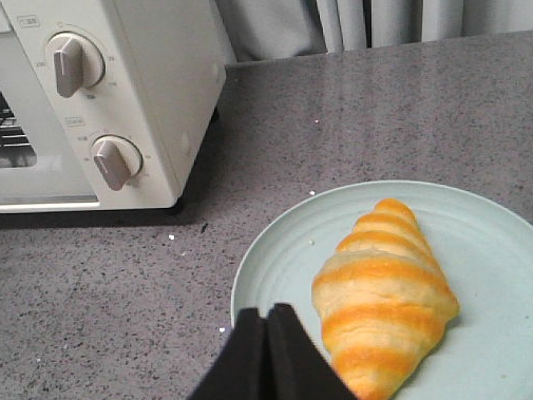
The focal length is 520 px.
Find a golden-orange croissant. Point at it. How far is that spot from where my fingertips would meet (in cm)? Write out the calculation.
Where the fingertips would meet: pixel (273, 344), depth ≈ 11.7 cm
Golden-orange croissant: pixel (384, 300), depth ≈ 28.6 cm
Ahead = object depth - fingertip depth = 28.6 - 11.7 = 16.9 cm
Right of the fingertips ≈ 6.3 cm
Down from the fingertips ≈ 2.1 cm
Straight-line distance = sqrt(ahead^2 + right^2 + down^2) = sqrt(16.9^2 + 6.3^2 + 2.1^2) = 18.2 cm
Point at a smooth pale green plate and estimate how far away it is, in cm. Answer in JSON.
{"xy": [503, 363], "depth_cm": 29.1}
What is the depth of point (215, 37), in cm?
51.3
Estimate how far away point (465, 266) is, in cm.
34.4
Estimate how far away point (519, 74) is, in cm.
52.4
